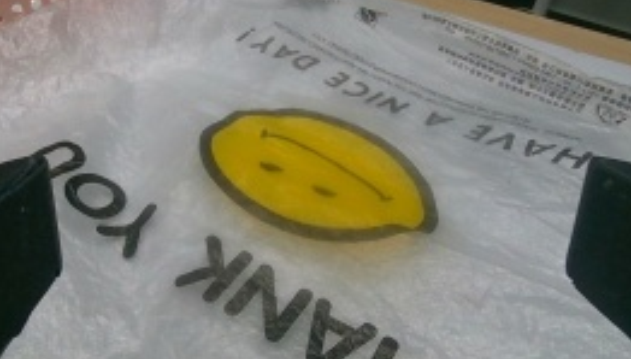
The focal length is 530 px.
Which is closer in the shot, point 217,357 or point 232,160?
point 217,357

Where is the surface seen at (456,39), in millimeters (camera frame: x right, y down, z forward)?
(91, -91, 346)

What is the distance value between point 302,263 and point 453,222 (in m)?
0.071

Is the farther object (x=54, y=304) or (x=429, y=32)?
(x=429, y=32)

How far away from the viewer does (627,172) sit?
8.4 cm

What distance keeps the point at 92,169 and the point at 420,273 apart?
0.515ft

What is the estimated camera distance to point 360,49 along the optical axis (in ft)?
1.129

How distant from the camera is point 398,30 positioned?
0.354 meters

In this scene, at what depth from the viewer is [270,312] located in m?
0.196

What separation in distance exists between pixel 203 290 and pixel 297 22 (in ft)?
0.763

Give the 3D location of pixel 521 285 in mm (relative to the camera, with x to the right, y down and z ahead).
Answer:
(80, 41, 215)

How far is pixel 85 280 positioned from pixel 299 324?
85 millimetres

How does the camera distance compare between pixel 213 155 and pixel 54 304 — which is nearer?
pixel 54 304

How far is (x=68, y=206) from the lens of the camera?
225 millimetres

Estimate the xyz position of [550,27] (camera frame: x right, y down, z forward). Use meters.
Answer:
(0.192, -0.125, 0.442)

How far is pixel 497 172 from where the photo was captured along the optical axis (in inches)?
10.43

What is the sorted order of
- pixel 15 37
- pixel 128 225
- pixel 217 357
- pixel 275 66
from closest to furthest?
pixel 217 357 < pixel 128 225 < pixel 15 37 < pixel 275 66

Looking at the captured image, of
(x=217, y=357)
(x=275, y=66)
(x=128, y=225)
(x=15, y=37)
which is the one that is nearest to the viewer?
(x=217, y=357)

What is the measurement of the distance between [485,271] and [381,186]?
59mm

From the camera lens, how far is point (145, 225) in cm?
22.1

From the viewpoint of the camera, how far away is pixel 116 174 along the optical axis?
9.58 inches

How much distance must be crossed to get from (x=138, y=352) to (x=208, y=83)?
0.172 metres

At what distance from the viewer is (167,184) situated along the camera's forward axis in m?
0.240
